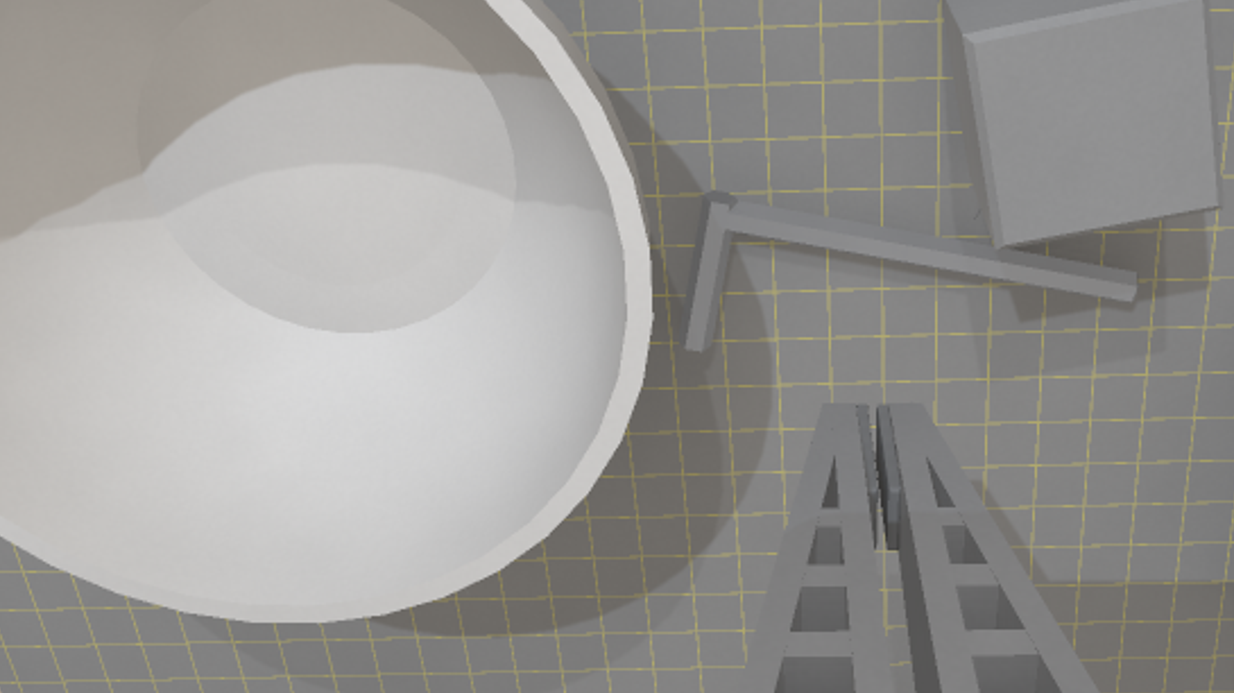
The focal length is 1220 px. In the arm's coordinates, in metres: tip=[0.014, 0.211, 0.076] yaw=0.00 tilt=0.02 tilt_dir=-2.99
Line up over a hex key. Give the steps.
Hex key: at (870, 243)
Going straight down, the gripper lands at: (854, 257)
Offset right in the picture ~ 0.002 m
Offset up in the picture ~ 0.005 m
Picture right, in the arm's axes = (cos(yaw), sin(yaw)) = (cos(0.00), sin(0.00)) = (1.000, 0.000)
Picture up, in the arm's axes = (-sin(yaw), cos(yaw)) = (0.000, 1.000)
Move = offset right * picture right + offset up * picture up = 0.002 * (1.000, 0.000) + 0.005 * (0.000, 1.000) = (0.002, 0.005) m
New position = tip + move = (0.014, 0.211) + (0.002, 0.005) = (0.016, 0.216) m
Distance to move = sqrt(0.002**2 + 0.005**2) = 0.005 m
Already lined up (within 0.02 m)? 0.005 < 0.02, so yes
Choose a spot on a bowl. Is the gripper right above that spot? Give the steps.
Bowl: at (277, 229)
Going straight down, the gripper lands at: (854, 257)
Offset right in the picture ~ -0.085 m
Offset up in the picture ~ 0.007 m
Picture right, in the arm's axes = (cos(yaw), sin(yaw)) = (cos(0.00), sin(0.00)) = (1.000, 0.000)
Picture up, in the arm's axes = (-sin(yaw), cos(yaw)) = (0.000, 1.000)
Move = offset right * picture right + offset up * picture up = -0.085 * (1.000, 0.000) + 0.007 * (0.000, 1.000) = (-0.085, 0.007) m
New position = tip + move = (0.014, 0.211) + (-0.085, 0.007) = (-0.071, 0.218) m
Distance to move = sqrt((-0.085)**2 + 0.007**2) = 0.085 m
Lined up (within 0.02 m)? 0.085 >= 0.02, so no
